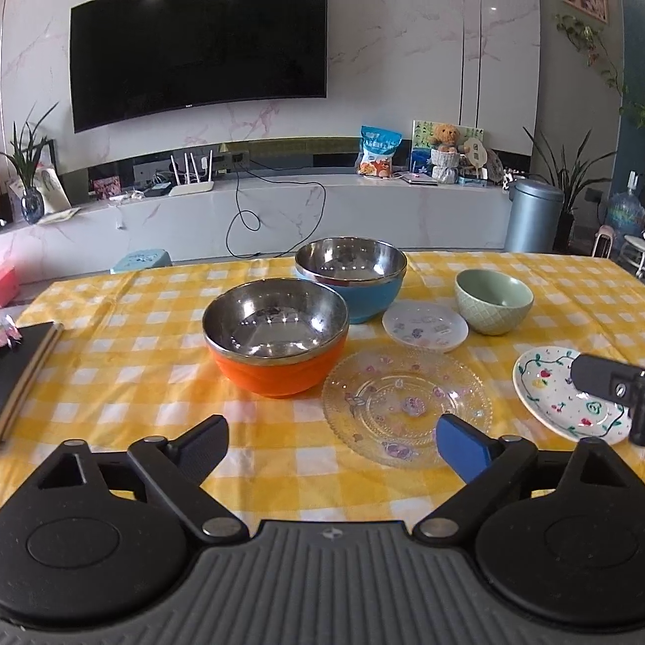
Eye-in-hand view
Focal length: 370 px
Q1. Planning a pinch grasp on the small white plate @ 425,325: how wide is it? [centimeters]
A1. 10.0

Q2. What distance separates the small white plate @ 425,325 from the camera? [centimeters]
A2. 42.5

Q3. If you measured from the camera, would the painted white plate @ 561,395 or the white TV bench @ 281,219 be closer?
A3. painted white plate

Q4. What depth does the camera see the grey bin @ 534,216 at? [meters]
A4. 1.446

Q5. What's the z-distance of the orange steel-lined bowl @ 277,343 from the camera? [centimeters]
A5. 34.1

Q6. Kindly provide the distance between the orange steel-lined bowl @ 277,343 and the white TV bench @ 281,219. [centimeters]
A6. 130.5

